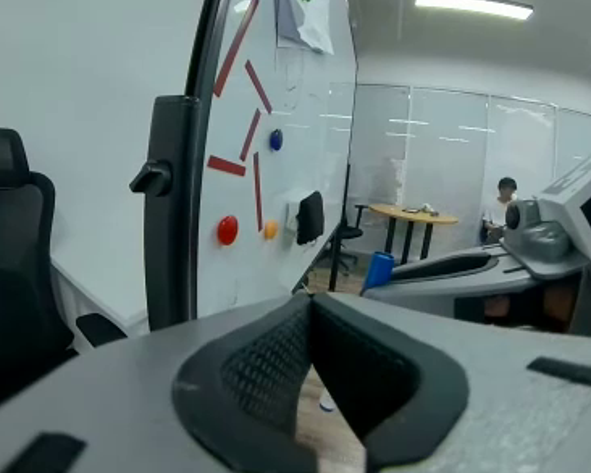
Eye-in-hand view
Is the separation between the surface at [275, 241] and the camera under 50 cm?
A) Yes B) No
A
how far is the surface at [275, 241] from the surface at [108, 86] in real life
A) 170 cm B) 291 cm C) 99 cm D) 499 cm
C
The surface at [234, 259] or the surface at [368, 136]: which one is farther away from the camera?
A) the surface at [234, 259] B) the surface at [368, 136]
B
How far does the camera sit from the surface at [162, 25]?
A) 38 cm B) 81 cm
B
